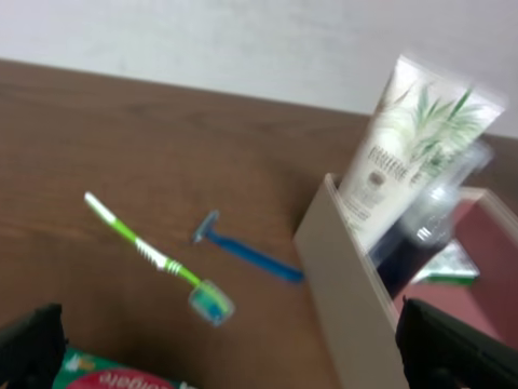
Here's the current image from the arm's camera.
Which side of the image would the green toothbrush @ 210,302 move toward on its way to the toothpaste @ 435,112, the left or the right?
[A] right [B] left
A
Would the gripper's fingertips be past the toothpaste @ 435,112 after a 0.08 m push forward?
[A] No [B] Yes
A
Choose down or up: on screen, which way is the green toothbrush @ 210,302 from the toothpaste @ 435,112?
[A] down [B] up
A
